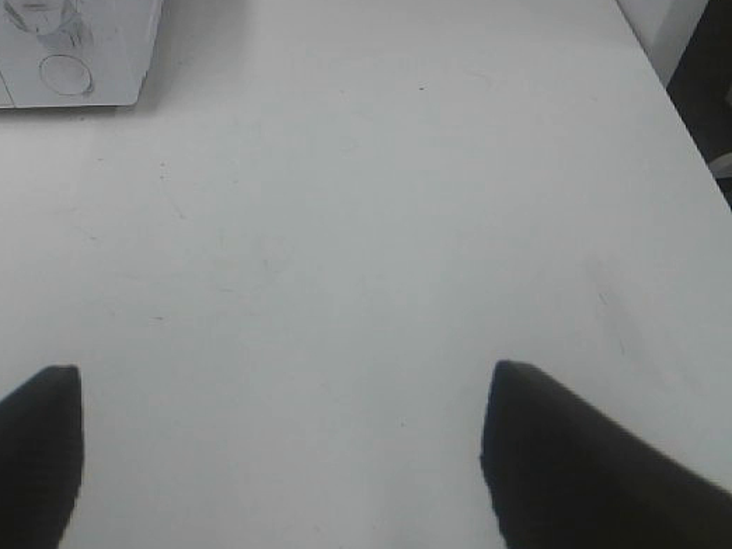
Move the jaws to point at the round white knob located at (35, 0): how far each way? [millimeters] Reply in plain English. Move 145mm to the left and 51mm up to align with the round white knob located at (35, 0).
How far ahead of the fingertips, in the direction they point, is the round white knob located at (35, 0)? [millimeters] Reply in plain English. About 361mm, forward only.
